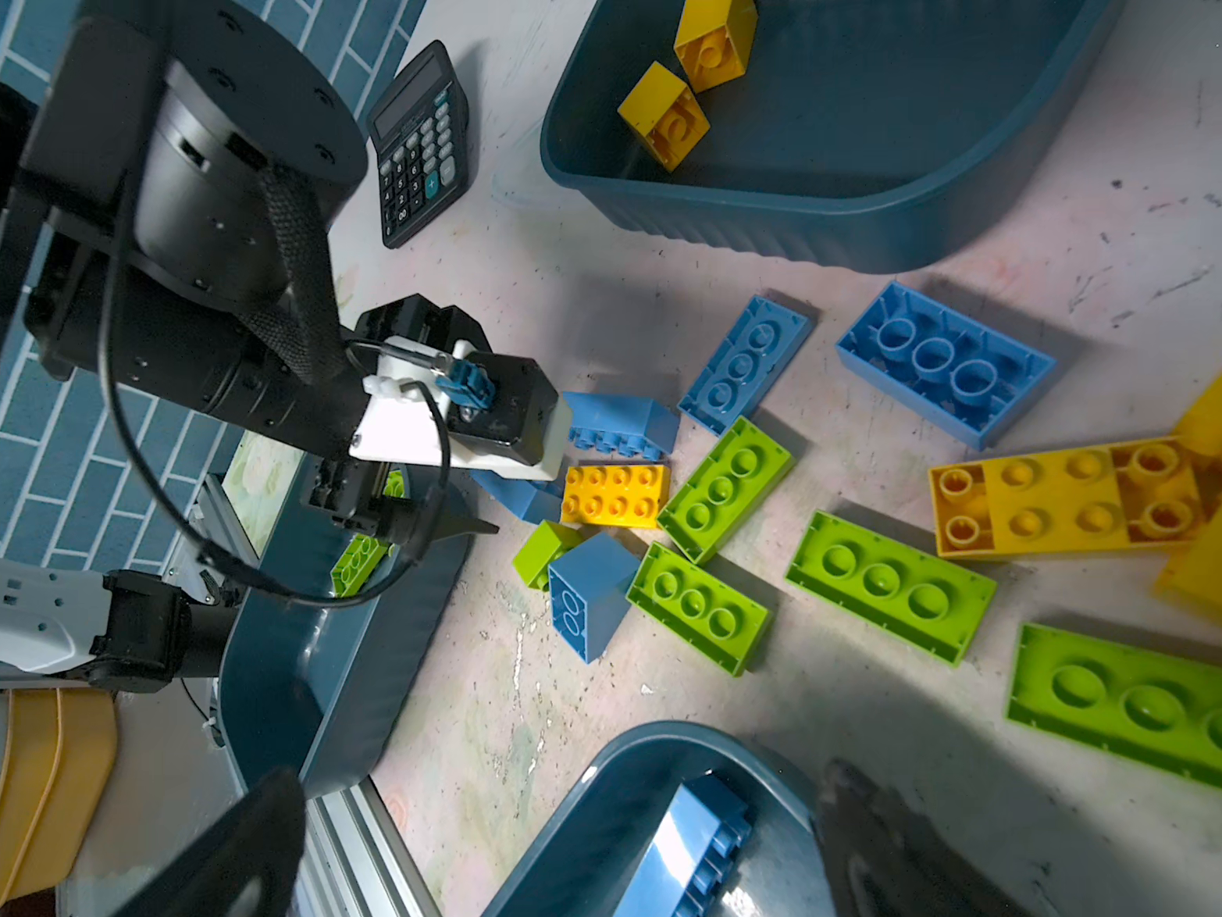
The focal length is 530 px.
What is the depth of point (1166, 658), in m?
0.154
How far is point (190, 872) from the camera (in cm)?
7.1
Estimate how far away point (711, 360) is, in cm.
27.1
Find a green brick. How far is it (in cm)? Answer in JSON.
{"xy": [920, 597], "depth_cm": 19.7}
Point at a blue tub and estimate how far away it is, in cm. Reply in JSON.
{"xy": [884, 128], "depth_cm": 25.4}
